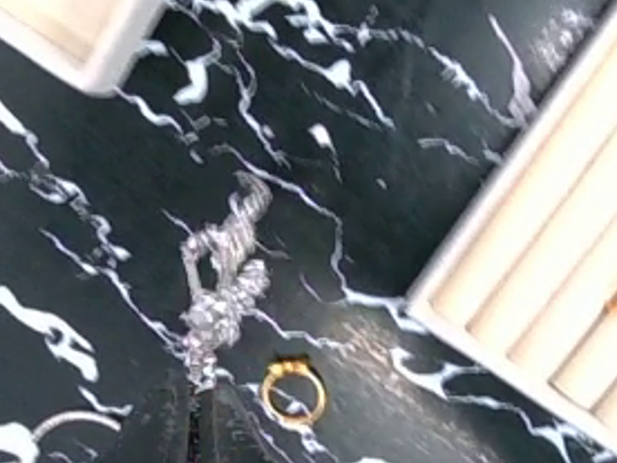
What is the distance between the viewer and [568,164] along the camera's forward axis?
0.898 ft

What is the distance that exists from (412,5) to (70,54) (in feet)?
0.36

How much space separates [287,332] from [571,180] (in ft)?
0.35

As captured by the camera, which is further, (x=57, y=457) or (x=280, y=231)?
(x=57, y=457)

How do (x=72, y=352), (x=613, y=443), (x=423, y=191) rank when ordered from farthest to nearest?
(x=72, y=352) > (x=423, y=191) > (x=613, y=443)

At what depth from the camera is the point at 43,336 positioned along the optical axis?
1.057ft

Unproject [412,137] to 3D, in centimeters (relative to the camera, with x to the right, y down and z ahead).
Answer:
(3.3, -3.1, 29.6)

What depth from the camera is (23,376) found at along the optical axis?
325 mm

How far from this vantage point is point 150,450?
0.349 feet

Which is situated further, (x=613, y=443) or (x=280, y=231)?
(x=280, y=231)

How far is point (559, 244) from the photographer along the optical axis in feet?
0.91

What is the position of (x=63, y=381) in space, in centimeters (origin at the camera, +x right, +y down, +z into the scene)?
(-9.3, 5.7, 32.2)

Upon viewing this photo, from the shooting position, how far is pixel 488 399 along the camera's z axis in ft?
0.98

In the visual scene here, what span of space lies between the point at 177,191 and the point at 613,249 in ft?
0.47

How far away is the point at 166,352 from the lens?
12.41 inches

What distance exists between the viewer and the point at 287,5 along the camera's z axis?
29.8cm

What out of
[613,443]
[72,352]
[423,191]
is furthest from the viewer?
[72,352]

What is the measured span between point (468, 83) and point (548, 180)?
4.2 centimetres

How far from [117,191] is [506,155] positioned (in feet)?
0.44

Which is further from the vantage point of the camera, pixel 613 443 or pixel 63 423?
pixel 63 423

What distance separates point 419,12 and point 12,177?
0.16 m

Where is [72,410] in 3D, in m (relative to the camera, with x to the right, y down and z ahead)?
(-0.090, 0.068, 0.322)

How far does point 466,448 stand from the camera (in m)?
0.30
